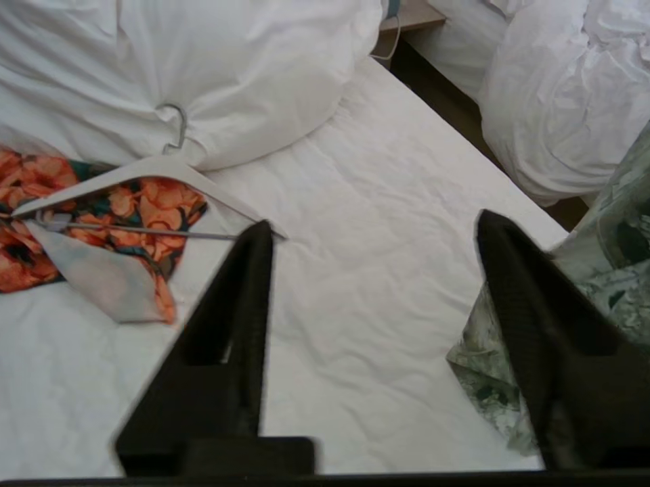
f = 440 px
The spot at pixel (437, 170) has a depth from the camera of 91cm.
The spot at pixel (254, 134) has a depth from the camera of 84cm.
The spot at pixel (164, 135) has a depth from the camera of 79cm.
The spot at pixel (317, 213) has a depth from the camera of 82cm.
